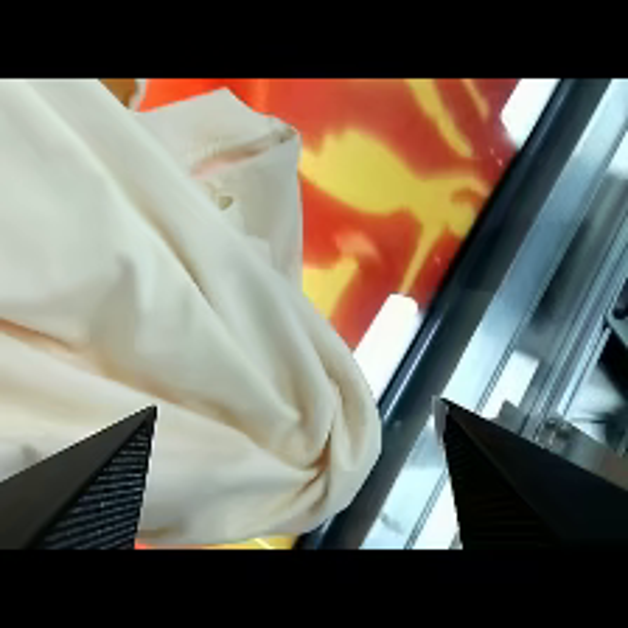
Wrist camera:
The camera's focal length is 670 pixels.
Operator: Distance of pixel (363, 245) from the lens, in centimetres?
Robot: 43.2 centimetres.
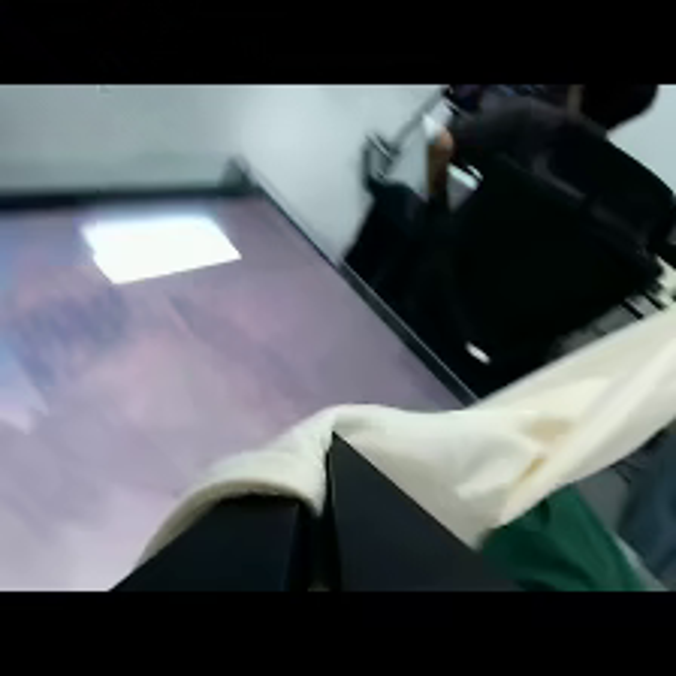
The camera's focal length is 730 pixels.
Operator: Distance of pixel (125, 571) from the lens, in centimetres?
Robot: 77.2 centimetres.
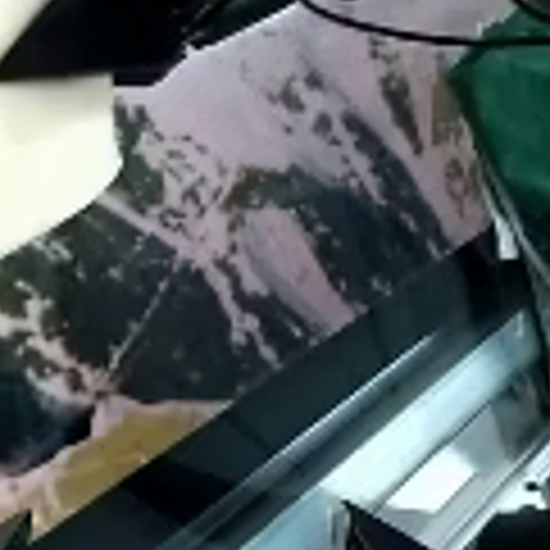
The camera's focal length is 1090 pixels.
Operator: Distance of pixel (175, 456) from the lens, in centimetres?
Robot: 61.5 centimetres.
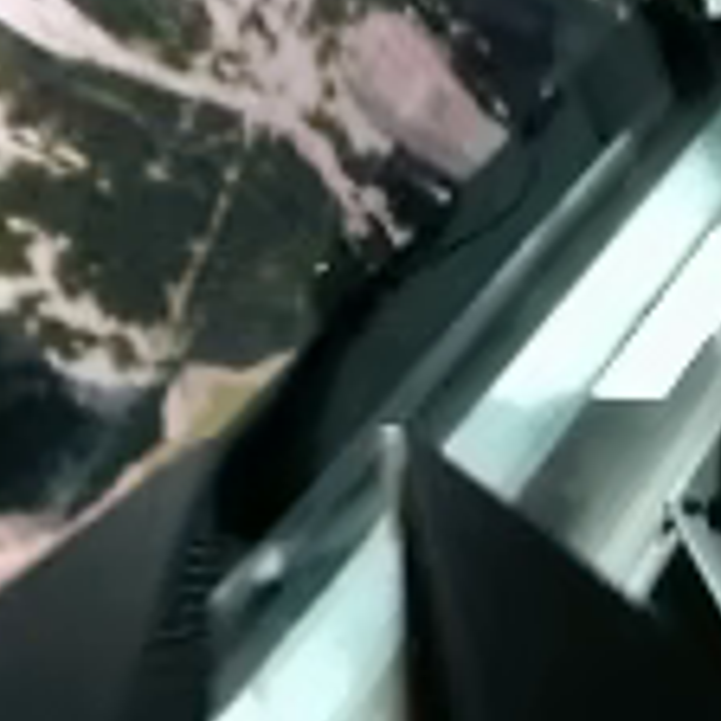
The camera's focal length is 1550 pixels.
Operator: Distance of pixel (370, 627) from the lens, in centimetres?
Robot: 59.5 centimetres.
